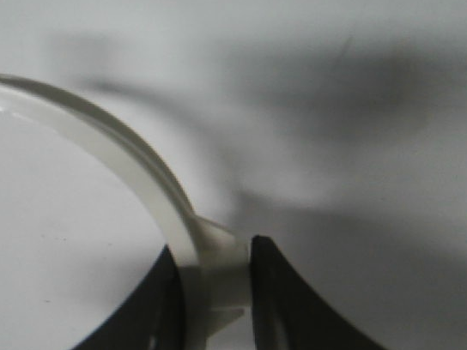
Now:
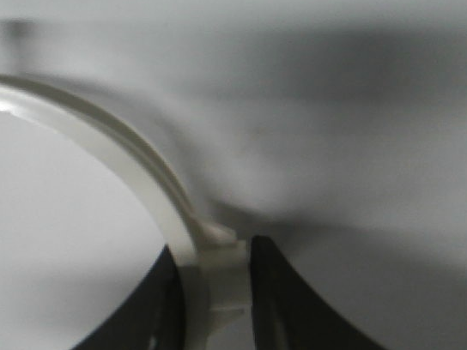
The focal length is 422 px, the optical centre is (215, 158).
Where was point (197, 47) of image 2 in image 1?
[84, 40]
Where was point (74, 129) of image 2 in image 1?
moved
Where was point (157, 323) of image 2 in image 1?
on the gripper
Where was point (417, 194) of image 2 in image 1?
[261, 166]
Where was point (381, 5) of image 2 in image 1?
[229, 11]
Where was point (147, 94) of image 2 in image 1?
[45, 78]
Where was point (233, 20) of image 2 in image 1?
[113, 19]
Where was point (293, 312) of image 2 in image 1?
on the gripper
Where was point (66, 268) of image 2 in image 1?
out of view
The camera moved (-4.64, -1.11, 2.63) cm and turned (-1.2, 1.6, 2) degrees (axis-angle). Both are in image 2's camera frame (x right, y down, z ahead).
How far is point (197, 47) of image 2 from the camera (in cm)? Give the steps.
Same point in image 1: (84, 40)
Lens distortion: small
With the camera's turn undone = (84, 40) rotated by (1.2, -1.6, -2) degrees = (66, 34)
Disparity in x = 66 − 197 = -131 px
Pixels from centre = 66 − 215 = -149 px
Depth = (focal length × move right − pixels from centre × move ahead) / disparity = (422 × (-4.64) − (-149) × 2.63) / (-131) = (-1958.08 − (-391.87)) / (-131) = -1566.21 / (-131) = 12.0 cm
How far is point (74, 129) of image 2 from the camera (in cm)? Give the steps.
Same point in image 1: it moved, so can't triangulate
Depth ≈ 9.5 cm
